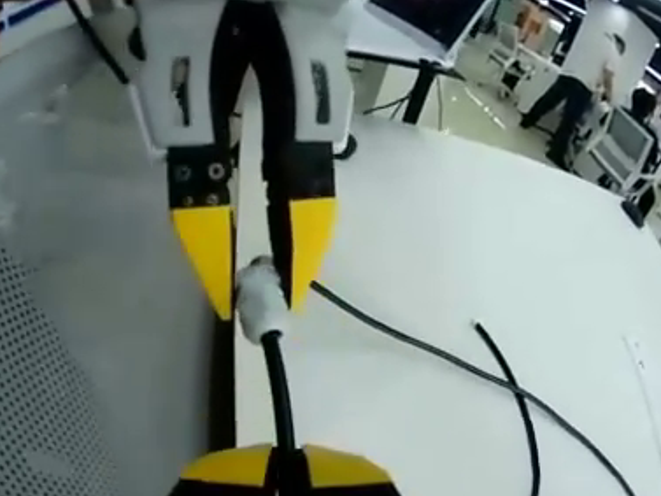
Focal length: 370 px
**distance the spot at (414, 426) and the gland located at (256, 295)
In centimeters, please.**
20.9 cm

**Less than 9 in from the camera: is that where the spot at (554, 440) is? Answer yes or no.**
no

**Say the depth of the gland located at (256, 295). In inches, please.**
5.4 in

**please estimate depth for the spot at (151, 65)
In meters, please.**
0.101 m

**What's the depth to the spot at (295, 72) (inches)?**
4.9 in

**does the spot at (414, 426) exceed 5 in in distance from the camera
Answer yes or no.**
yes

